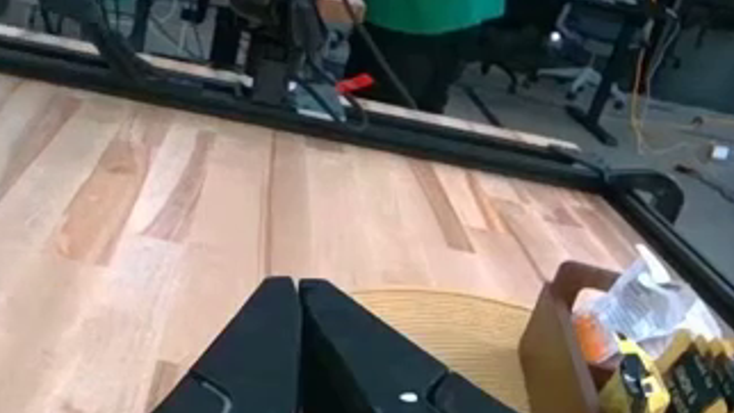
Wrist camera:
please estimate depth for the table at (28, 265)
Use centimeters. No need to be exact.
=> 40 cm
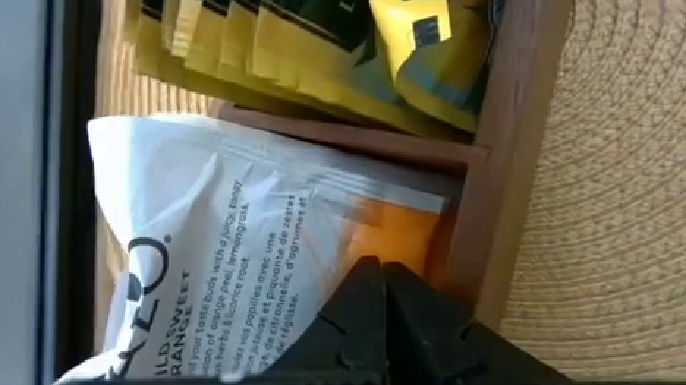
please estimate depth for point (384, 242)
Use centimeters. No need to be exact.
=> 11 cm
